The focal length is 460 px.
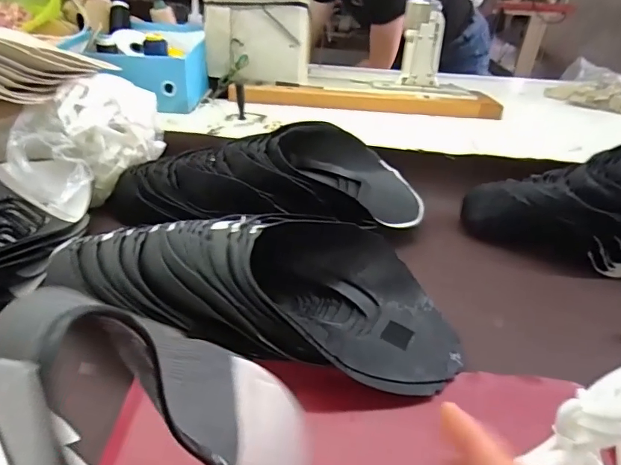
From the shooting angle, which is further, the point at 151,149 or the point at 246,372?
the point at 151,149

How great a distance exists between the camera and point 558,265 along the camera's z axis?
2.104 feet

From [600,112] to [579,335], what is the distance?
60.2 centimetres

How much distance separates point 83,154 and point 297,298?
38.0 centimetres

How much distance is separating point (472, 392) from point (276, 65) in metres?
0.726

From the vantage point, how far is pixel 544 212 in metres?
0.631

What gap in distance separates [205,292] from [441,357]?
0.237 m

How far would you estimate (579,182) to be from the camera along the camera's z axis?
0.651 meters

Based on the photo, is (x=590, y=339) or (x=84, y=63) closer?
(x=590, y=339)

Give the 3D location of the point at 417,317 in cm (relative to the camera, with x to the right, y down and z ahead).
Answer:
(11.4, 9.1, 49.2)

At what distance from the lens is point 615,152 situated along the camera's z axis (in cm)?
66.7

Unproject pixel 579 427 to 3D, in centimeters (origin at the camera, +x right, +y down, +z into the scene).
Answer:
(17.1, 12.4, 29.3)

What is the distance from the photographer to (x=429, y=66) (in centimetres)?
95.6

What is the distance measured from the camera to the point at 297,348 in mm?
415

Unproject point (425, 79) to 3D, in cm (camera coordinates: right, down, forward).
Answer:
(24.0, -31.9, 96.2)

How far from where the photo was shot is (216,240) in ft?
1.544

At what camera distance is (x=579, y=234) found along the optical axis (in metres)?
0.616

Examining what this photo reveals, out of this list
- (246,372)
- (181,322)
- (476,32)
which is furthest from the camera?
(476,32)

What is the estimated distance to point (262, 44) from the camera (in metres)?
0.901

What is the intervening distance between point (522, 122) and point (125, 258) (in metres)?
0.796

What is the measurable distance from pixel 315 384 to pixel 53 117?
50.1 cm

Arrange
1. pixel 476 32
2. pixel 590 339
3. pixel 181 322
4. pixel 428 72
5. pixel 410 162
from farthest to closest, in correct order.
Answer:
1. pixel 476 32
2. pixel 428 72
3. pixel 410 162
4. pixel 590 339
5. pixel 181 322

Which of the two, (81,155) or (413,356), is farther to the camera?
(81,155)
